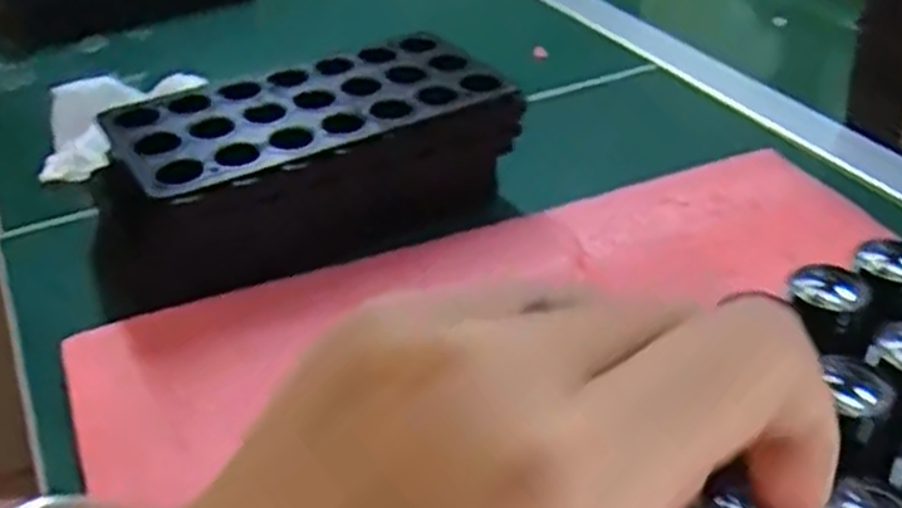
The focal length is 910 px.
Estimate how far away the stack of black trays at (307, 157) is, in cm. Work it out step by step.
Endpoints: (97, 217), (525, 111)
Physical size ≈ 23.1 cm
Apparent size = √((525 - 97)² + (217 - 111)²) = 441 px
Depth = focal length × physical size / apparent size = 910 × 23.1 / 441 = 47.7 cm
